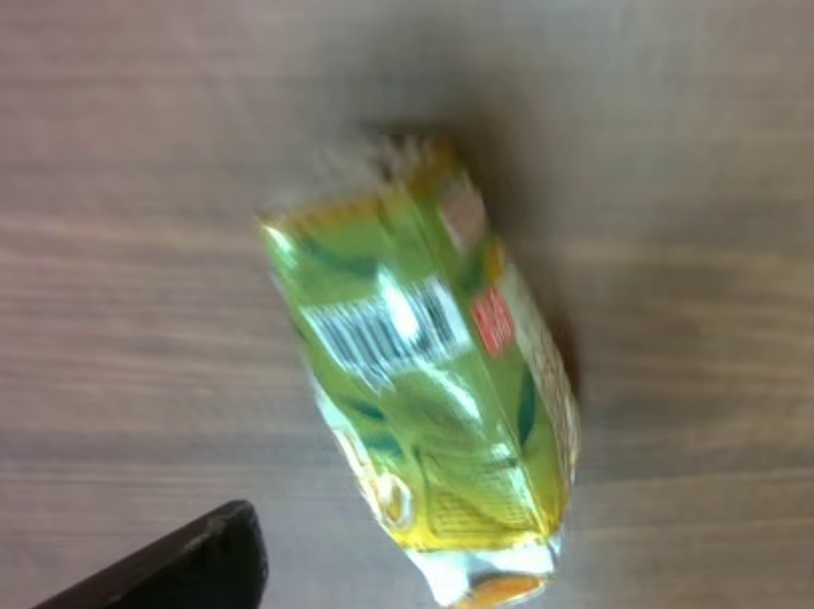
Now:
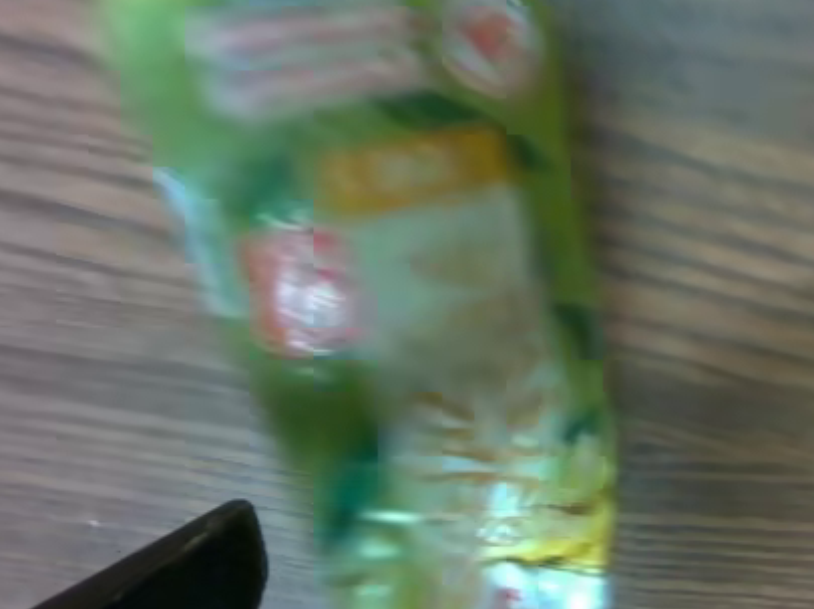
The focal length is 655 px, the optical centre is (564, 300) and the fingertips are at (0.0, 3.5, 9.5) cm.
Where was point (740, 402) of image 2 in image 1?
[636, 409]
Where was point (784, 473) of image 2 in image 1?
[669, 447]
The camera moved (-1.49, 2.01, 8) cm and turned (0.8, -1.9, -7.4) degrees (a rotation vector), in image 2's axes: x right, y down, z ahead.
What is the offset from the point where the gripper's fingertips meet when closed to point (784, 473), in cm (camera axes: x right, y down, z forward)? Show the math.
Same point in image 1: (669, 447)
Lens distortion: small
Without the rotation = (669, 447) rotated by (-0.8, 1.9, 7.4) degrees = (671, 471)
Shift in x = 671 - 784 = -113 px
Pixels from centre = 671 - 564 = 107 px
Depth = (focal length · move right - pixels from centre · move ahead) / shift = (655 · (-1.49) - 107 · 8) / (-113) = (-975.95 - 856) / (-113) = -1831.95 / (-113) = 16.2 cm
Right of the camera = (x - centre x) · depth / focal length = (784 - 564) · 16.2 / 655 = 5.4 cm
Down from the camera = (y - centre y) · depth / focal length = (473 - 300) · 16.2 / 655 = 4.3 cm
From the fingertips = (right, down, depth) - fingertips = (5.4, 4.3, 16.2) - (0.0, 3.5, 9.5) = (5.4, 0.8, 6.7) cm
Between the fingers? no
